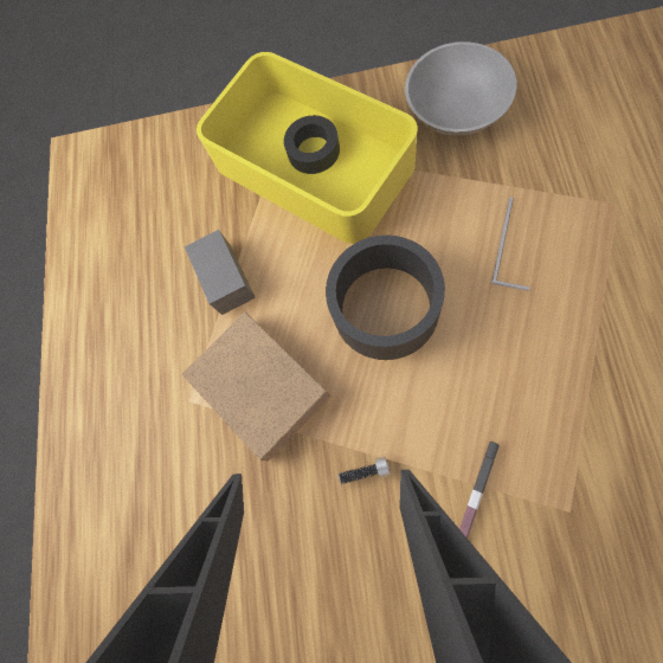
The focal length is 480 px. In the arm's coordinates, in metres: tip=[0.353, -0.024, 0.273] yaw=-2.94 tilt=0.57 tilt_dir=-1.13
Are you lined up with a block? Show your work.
Block: at (219, 272)
Going straight down, the gripper lands at: (364, 476)
Error right in the image ≈ -0.117 m
Error up in the image ≈ 0.171 m
Image right, in the arm's axes = (cos(yaw), sin(yaw)) = (cos(-2.94), sin(-2.94)) = (-0.980, -0.200)
Image up, in the arm's axes = (-sin(yaw), cos(yaw)) = (0.200, -0.980)
Move = error right · image right + error up · image up = -0.117 · (-0.980, -0.200) + 0.171 · (0.200, -0.980) = (0.149, -0.144) m
Target = tip + move = (0.353, -0.024) + (0.149, -0.144) = (0.502, -0.168) m
Distance to move = √(0.149² + (-0.144)²) = 0.207 m
Lined up (within 0.02 m)? 0.207 ≥ 0.02, so no
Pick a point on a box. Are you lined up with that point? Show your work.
Box: at (256, 386)
Going straight down, the gripper lands at: (364, 476)
Error right in the image ≈ -0.083 m
Error up in the image ≈ 0.071 m
Image right, in the arm's axes = (cos(yaw), sin(yaw)) = (cos(-2.94), sin(-2.94)) = (-0.980, -0.200)
Image up, in the arm's axes = (-sin(yaw), cos(yaw)) = (0.200, -0.980)
Move = error right · image right + error up · image up = -0.083 · (-0.980, -0.200) + 0.071 · (0.200, -0.980) = (0.096, -0.053) m
Target = tip + move = (0.353, -0.024) + (0.096, -0.053) = (0.449, -0.077) m
Distance to move = √(0.096² + (-0.053)²) = 0.110 m
Lined up (within 0.02 m)? 0.110 ≥ 0.02, so no
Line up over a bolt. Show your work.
Bolt: at (366, 471)
Going straight down, the gripper lands at: (364, 476)
Error right in the image ≈ 0.002 m
Error up in the image ≈ 0.004 m
Image right, in the arm's axes = (cos(yaw), sin(yaw)) = (cos(-2.94), sin(-2.94)) = (-0.980, -0.200)
Image up, in the arm's axes = (-sin(yaw), cos(yaw)) = (0.200, -0.980)
Move = error right · image right + error up · image up = 0.002 · (-0.980, -0.200) + 0.004 · (0.200, -0.980) = (-0.001, -0.004) m
Target = tip + move = (0.353, -0.024) + (-0.001, -0.004) = (0.352, -0.028) m
Distance to move = √((-0.001)² + (-0.004)²) = 0.004 m
Lined up to begin with (within 0.02 m)? 0.004 < 0.02, so yes
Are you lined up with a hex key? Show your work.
Hex key: at (501, 250)
Going straight down, the gripper lands at: (364, 476)
Error right in the image ≈ 0.126 m
Error up in the image ≈ 0.186 m
Image right, in the arm's axes = (cos(yaw), sin(yaw)) = (cos(-2.94), sin(-2.94)) = (-0.980, -0.200)
Image up, in the arm's axes = (-sin(yaw), cos(yaw)) = (0.200, -0.980)
Move = error right · image right + error up · image up = 0.126 · (-0.980, -0.200) + 0.186 · (0.200, -0.980) = (-0.086, -0.207) m
Target = tip + move = (0.353, -0.024) + (-0.086, -0.207) = (0.267, -0.231) m
Distance to move = √((-0.086)² + (-0.207)²) = 0.224 m
Lined up (within 0.02 m)? 0.224 ≥ 0.02, so no
